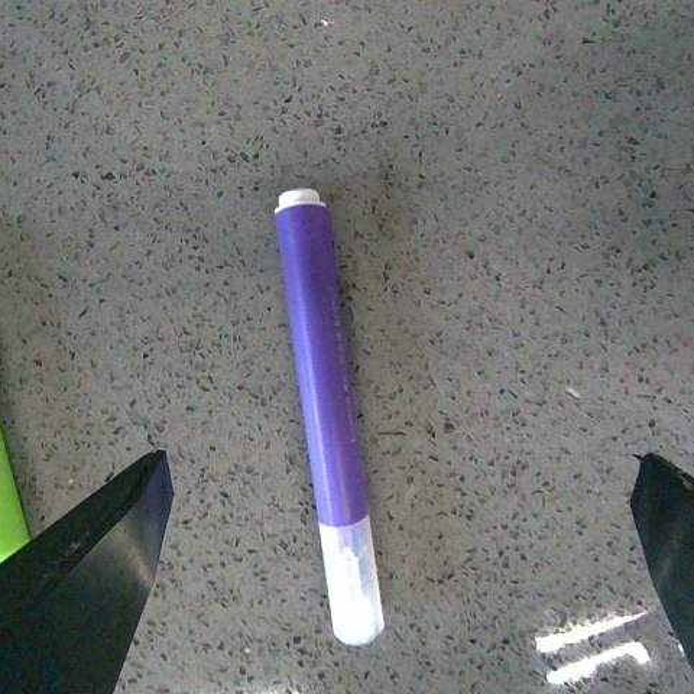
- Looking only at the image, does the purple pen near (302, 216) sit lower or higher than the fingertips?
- higher
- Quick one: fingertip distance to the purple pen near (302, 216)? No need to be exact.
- 9 cm
